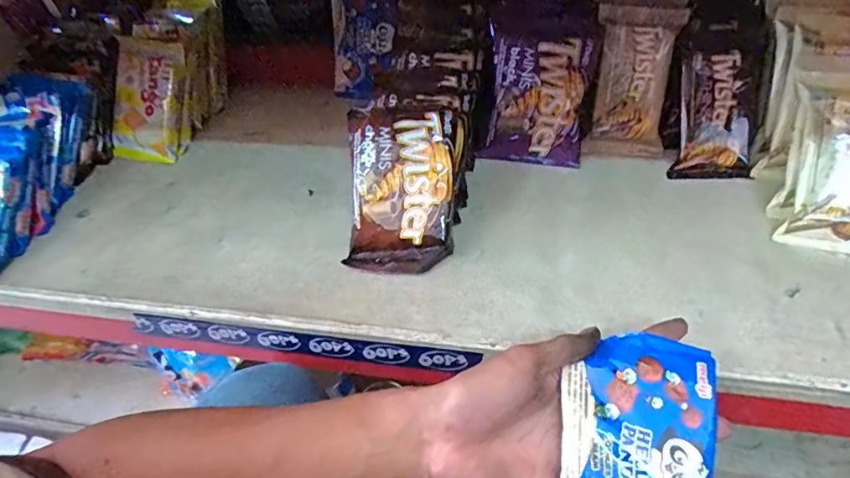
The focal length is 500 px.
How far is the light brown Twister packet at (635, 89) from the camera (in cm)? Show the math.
Opposite edges: (645, 0), (626, 156)
True size ≈ 15.6 cm
Size in pixels = √((645 − 626)² + (156 − 0)²) = 157 px
Depth = focal length × true size ÷ size in pixels = 500 × 15.6 ÷ 157 = 49.7 cm
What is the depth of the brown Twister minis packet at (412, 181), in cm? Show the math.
Opposite edges: (401, 109), (401, 273)
True size ≈ 14.4 cm
Size in pixels = 273 − 109 = 164 px
Depth = focal length × true size ÷ size in pixels = 500 × 14.4 ÷ 164 = 43.9 cm
